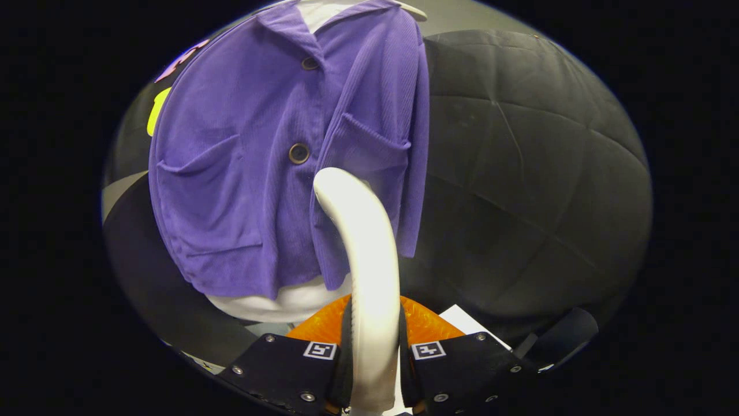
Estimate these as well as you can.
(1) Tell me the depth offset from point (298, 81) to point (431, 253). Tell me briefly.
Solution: by 54.7 cm
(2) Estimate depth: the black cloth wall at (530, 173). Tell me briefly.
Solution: Maybe 33.5 cm.
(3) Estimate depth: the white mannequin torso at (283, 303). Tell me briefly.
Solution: Maybe 16.8 cm.
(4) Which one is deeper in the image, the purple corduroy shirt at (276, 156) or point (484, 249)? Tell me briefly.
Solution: Point (484, 249) is more distant.
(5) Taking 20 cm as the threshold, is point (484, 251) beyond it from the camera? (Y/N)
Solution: Y.
